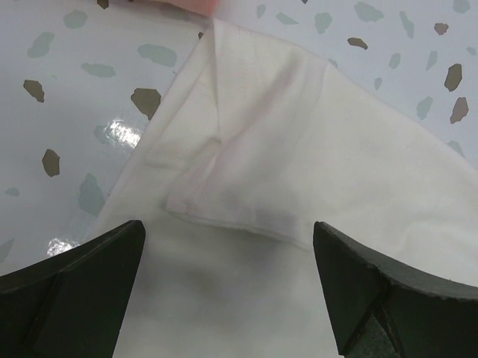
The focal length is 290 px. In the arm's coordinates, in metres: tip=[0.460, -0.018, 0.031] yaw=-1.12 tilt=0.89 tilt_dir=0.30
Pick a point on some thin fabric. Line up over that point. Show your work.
Thin fabric: at (263, 143)
Where the gripper would land: (223, 225)
Error right in the image ≈ 0.023 m
Error up in the image ≈ 0.048 m
Image right, in the arm's axes = (cos(yaw), sin(yaw)) = (cos(-1.12), sin(-1.12)) = (0.436, -0.900)
Image up, in the arm's axes = (-sin(yaw), cos(yaw)) = (0.900, 0.436)
Move = error right · image right + error up · image up = 0.023 · (0.436, -0.900) + 0.048 · (0.900, 0.436) = (0.053, 0.000) m
New position = tip + move = (0.460, -0.018) + (0.053, 0.000) = (0.513, -0.018) m
Distance to move = √(0.053² + 0.000²) = 0.053 m
Already lined up (within 0.02 m)? 0.053 ≥ 0.02, so no
